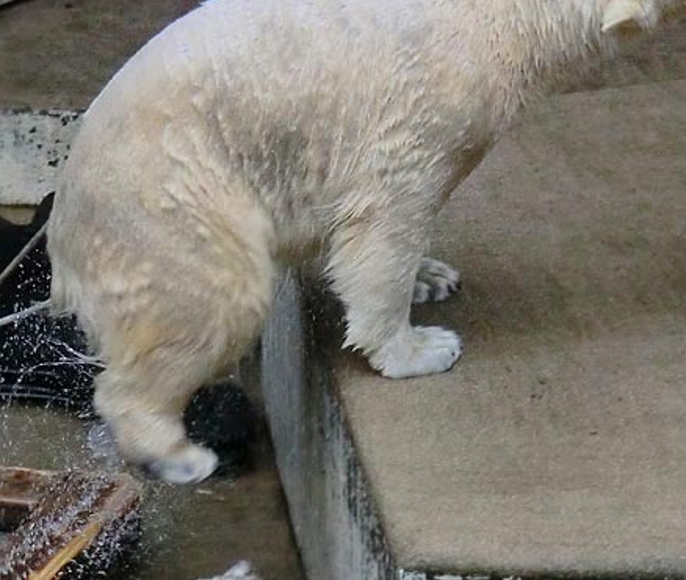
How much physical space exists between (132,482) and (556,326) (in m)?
1.06

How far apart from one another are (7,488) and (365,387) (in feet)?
3.27

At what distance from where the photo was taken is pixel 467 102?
3664mm

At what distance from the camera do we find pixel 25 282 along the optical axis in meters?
5.23

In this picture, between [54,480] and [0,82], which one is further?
[0,82]

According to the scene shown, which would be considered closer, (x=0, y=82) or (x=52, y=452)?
(x=52, y=452)

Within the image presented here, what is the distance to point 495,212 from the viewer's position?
15.2 ft

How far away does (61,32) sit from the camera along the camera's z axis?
22.3 ft

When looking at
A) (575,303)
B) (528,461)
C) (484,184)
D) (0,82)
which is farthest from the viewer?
(0,82)

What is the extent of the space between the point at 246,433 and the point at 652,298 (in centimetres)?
123

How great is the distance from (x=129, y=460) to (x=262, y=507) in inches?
27.0

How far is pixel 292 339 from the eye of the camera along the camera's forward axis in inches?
172

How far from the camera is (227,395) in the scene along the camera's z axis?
16.1 ft

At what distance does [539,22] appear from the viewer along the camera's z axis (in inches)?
145

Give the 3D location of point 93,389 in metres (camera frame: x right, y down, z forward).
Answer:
(-0.67, 0.26, 5.06)

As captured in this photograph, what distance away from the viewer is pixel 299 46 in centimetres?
369

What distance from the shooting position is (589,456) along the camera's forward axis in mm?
3409

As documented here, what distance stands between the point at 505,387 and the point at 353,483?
0.39m

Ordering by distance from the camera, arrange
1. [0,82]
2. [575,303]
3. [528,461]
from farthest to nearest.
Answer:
[0,82], [575,303], [528,461]

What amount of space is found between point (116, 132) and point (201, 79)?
0.20m

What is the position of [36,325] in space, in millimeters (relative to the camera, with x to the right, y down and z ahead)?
(-822, 95, 5094)

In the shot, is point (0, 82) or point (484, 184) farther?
point (0, 82)

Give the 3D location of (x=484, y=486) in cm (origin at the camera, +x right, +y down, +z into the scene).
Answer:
(25, 34, 332)
